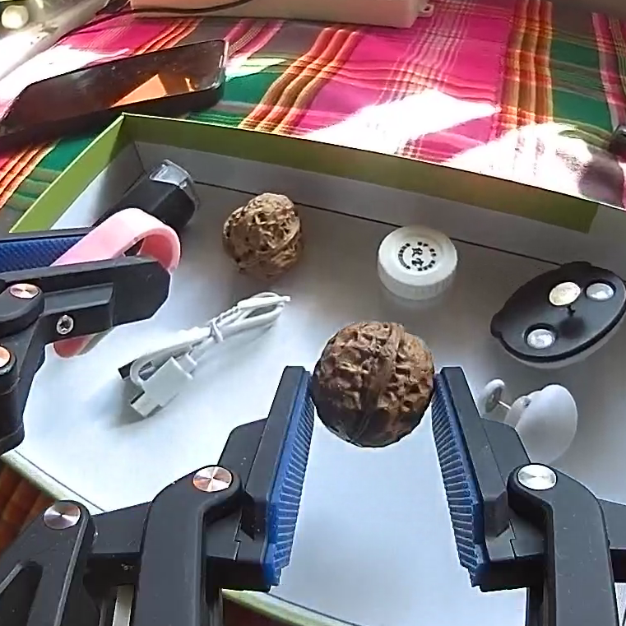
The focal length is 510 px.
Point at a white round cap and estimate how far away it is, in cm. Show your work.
Location: (417, 259)
Edge pixels: (378, 266), (458, 260)
Apparent span = √((458 - 378)² + (266 - 260)²) = 80 px
Actual span ≈ 2.7 cm
Distance from the camera = focal length × actual span / apparent span = 510 × 2.7 / 80 = 17.2 cm
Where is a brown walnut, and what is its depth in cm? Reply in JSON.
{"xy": [373, 382], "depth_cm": 10.6}
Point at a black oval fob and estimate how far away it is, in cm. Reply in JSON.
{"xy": [561, 314], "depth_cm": 15.0}
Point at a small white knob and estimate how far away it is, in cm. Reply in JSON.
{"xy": [544, 415], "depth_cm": 12.5}
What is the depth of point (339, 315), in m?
0.17
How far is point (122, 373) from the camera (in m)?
0.15
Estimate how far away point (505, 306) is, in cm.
16.7
